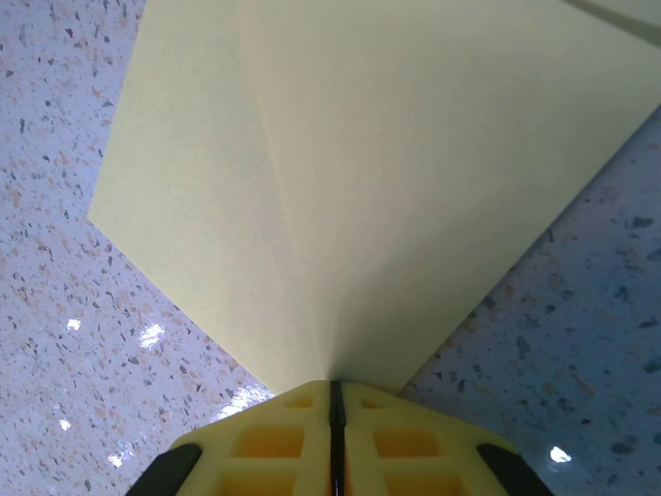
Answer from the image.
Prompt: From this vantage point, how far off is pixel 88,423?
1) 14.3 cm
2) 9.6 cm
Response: 1

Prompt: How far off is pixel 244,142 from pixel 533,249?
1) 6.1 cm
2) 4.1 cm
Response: 1

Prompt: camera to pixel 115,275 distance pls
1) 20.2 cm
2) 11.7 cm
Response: 2

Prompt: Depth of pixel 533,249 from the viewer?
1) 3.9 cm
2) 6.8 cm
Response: 2

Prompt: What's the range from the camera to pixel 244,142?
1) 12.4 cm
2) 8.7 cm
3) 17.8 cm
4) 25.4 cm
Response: 2

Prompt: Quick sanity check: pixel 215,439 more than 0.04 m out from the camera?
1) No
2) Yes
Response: 2

